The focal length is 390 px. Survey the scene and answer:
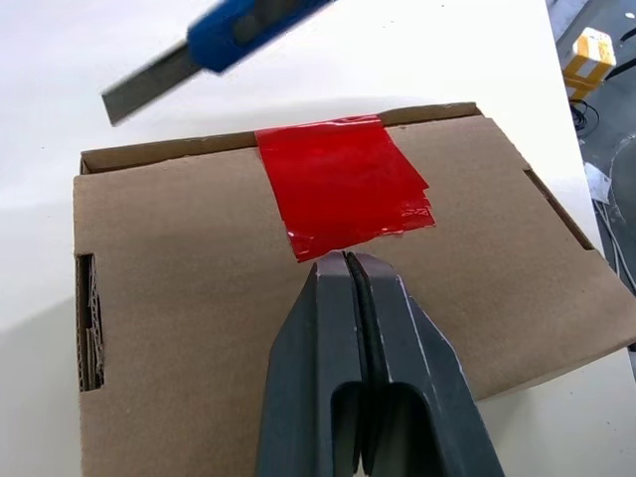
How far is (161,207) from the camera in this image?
11.1cm

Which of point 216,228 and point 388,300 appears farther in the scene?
point 216,228

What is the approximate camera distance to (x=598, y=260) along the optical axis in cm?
11.7

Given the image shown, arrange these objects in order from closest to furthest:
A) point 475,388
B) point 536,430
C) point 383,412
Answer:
point 383,412, point 475,388, point 536,430

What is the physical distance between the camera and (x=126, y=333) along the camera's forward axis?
0.294ft

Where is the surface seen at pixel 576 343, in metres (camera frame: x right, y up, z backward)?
(0.066, -0.026, -0.099)

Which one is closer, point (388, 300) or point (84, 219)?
point (388, 300)

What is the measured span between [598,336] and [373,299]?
7.2 centimetres

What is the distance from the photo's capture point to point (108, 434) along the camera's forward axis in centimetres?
7.8

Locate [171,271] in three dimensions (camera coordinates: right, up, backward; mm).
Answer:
(-37, -8, -100)

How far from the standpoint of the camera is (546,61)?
11.94 inches

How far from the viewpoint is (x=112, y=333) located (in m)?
0.090

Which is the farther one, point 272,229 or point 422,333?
point 272,229

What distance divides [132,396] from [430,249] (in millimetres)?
83

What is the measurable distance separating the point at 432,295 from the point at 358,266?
3.0 cm

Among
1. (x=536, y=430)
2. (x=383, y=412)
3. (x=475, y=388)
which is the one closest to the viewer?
(x=383, y=412)

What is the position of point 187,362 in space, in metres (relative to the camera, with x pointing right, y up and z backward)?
(-0.029, -0.027, -0.087)

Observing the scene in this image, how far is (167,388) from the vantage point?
8.3 centimetres

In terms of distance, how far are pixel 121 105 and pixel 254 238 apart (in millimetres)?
64

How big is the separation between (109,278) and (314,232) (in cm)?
5.4

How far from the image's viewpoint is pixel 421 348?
0.063 metres

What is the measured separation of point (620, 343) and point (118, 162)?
150 mm

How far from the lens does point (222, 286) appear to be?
9.9 cm
